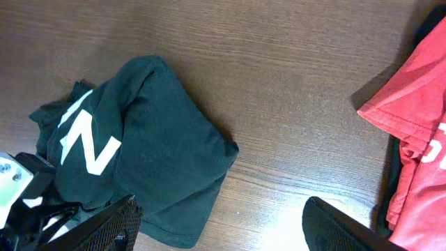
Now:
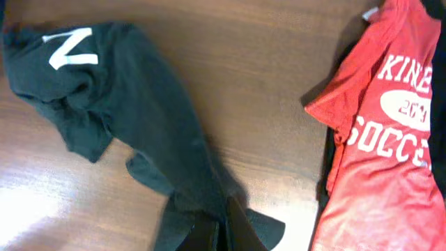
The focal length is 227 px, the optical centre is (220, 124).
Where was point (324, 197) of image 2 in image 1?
[383, 229]
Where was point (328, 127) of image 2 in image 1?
[391, 136]
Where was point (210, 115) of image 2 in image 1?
[228, 123]
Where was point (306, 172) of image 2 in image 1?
[358, 195]
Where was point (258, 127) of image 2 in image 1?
[292, 137]
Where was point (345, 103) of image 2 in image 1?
[420, 103]
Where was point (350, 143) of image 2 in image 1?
[426, 160]
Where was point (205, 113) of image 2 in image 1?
[221, 122]
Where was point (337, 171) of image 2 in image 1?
[405, 198]
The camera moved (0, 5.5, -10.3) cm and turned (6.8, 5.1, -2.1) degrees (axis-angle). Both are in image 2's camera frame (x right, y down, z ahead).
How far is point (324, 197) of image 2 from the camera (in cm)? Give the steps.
Same point in image 1: (383, 229)
Lens distortion: small
Without the rotation = (383, 229) rotated by (-6.8, -5.1, 2.1) degrees = (359, 262)
Shift in y = 262 - 197 = 65 px
Pixels from centre = 262 - 124 = 138 px
Depth = (focal length * move down - pixels from centre * move ahead) / shift = (227 * 5.5 - 138 * (-10.3)) / 65 = (1248.5 - (-1421.4)) / 65 = 2669.9 / 65 = 41.1 cm
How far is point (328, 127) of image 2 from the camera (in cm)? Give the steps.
Same point in image 1: (391, 136)
Lens distortion: small
Without the rotation = (391, 136) rotated by (-6.8, -5.1, 2.1) degrees = (362, 167)
Shift in y = 167 - 127 = 40 px
Pixels from centre = 167 - 124 = 43 px
Depth = (focal length * move down - pixels from centre * move ahead) / shift = (227 * 5.5 - 43 * (-10.3)) / 40 = (1248.5 - (-442.9)) / 40 = 1691.4 / 40 = 42.3 cm
